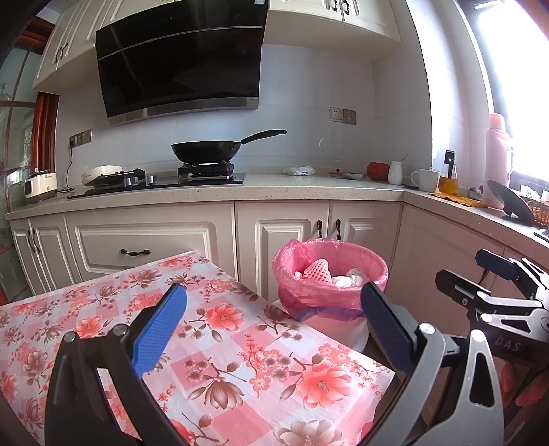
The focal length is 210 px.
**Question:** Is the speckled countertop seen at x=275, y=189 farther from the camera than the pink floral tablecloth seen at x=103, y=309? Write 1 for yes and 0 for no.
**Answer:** 1

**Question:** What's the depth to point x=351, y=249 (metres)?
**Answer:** about 0.525m

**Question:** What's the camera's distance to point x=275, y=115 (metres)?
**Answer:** about 1.073m

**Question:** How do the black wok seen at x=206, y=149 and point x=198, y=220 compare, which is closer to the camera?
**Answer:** point x=198, y=220

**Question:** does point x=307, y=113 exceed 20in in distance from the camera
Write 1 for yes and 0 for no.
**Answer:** 1

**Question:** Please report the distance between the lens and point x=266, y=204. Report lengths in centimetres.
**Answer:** about 63.2cm

